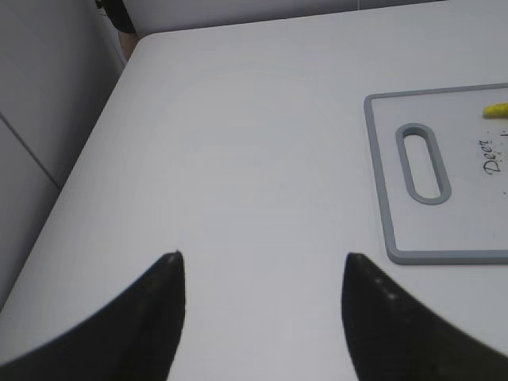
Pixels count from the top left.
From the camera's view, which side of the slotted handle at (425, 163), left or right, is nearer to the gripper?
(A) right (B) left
B
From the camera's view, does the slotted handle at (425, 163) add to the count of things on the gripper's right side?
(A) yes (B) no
A
